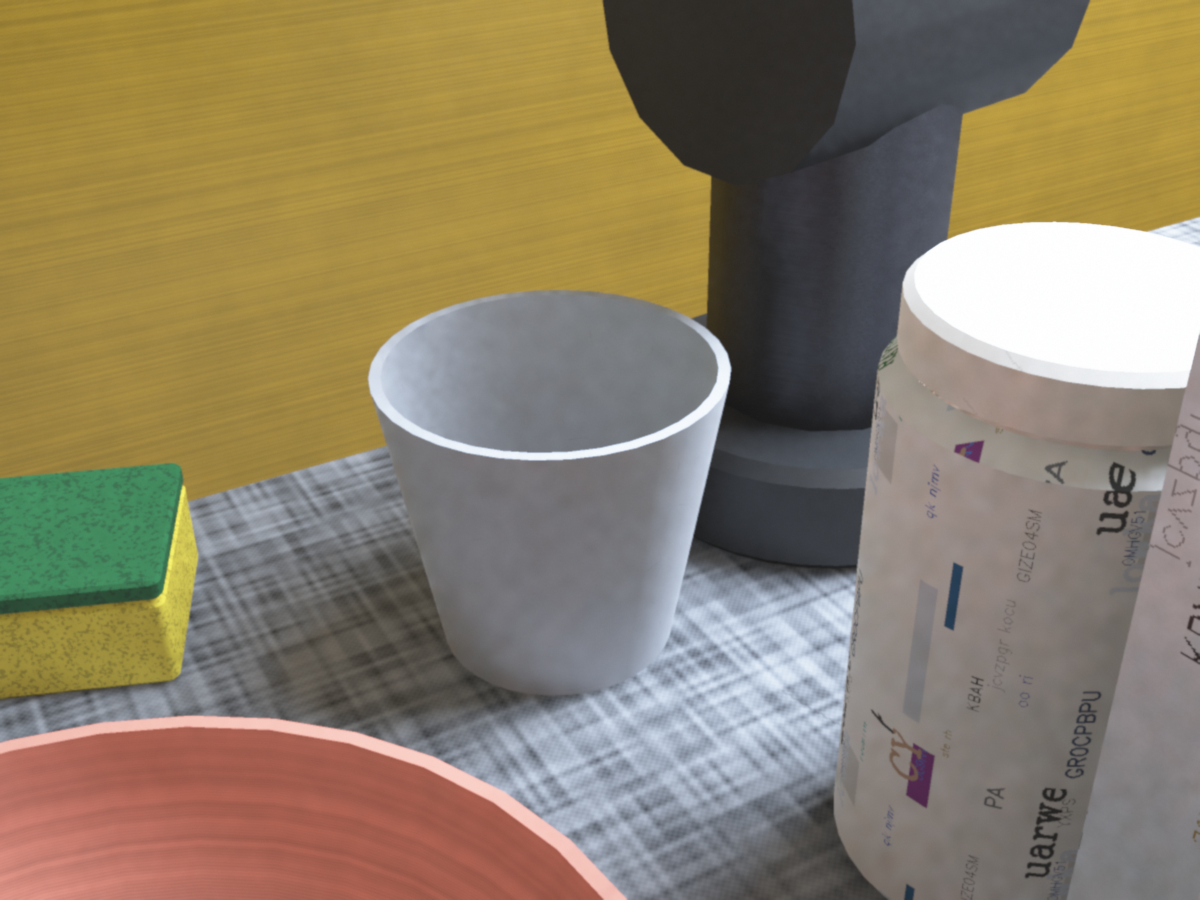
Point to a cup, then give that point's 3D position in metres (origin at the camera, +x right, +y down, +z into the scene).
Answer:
[552, 526], at (-0.011, 0.018, 0.334)

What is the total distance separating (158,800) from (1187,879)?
184 mm

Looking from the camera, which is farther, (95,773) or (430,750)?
(430,750)

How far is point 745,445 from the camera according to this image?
0.416 meters

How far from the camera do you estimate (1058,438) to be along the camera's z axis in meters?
0.238

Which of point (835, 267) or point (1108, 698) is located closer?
point (1108, 698)

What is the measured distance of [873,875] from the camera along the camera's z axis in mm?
310

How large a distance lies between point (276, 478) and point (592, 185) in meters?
0.335

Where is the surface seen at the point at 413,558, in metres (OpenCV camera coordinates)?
(-0.057, 0.033, 0.429)

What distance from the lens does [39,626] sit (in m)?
0.364

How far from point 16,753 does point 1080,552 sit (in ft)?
0.642

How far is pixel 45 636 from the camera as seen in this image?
366 millimetres

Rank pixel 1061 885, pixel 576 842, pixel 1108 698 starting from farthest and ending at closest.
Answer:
pixel 576 842, pixel 1061 885, pixel 1108 698

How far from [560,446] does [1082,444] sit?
0.199m

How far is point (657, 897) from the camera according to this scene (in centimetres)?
31.7

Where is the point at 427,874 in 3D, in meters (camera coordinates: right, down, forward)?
(-0.032, 0.079, 0.262)

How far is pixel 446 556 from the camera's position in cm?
35.5

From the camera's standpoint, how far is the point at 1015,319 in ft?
0.812
